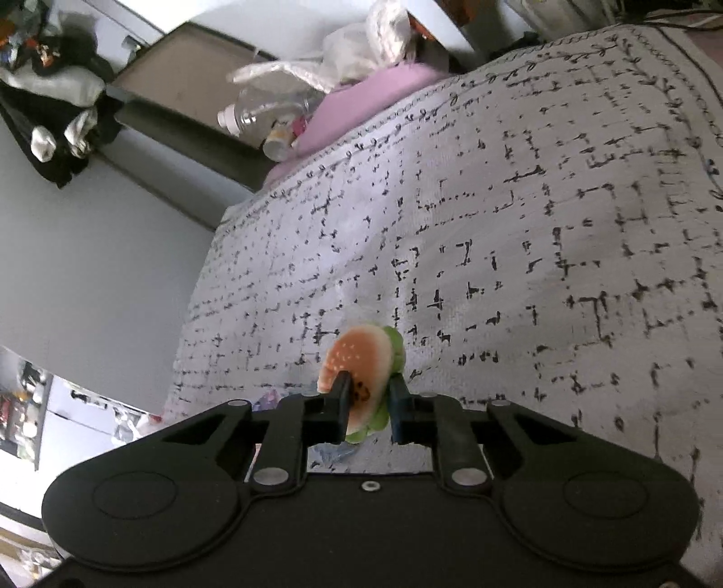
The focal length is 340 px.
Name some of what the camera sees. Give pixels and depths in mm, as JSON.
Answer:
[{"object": "plush hamburger", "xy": [362, 362], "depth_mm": 142}, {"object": "bedspread", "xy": [542, 234], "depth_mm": 174}]

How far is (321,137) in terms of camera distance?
469mm

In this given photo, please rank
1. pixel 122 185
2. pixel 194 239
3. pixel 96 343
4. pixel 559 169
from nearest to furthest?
pixel 559 169, pixel 96 343, pixel 122 185, pixel 194 239

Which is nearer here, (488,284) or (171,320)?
(488,284)

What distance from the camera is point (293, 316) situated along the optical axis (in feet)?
1.022

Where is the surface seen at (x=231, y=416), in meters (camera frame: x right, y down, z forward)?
(-0.037, 0.031, 0.080)

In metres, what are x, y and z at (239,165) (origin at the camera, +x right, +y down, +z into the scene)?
(-0.269, -0.273, 0.614)

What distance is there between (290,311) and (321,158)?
0.203 m

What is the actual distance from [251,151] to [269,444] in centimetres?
68.5

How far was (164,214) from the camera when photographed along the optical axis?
4.308 feet

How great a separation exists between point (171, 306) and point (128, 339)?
0.255 meters

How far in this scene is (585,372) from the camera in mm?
131

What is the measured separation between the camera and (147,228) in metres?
1.238

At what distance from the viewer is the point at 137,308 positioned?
116.1 cm

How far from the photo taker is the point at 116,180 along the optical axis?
1.114 metres

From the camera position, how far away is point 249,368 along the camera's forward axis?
335mm

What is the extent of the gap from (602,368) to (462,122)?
22.8 cm
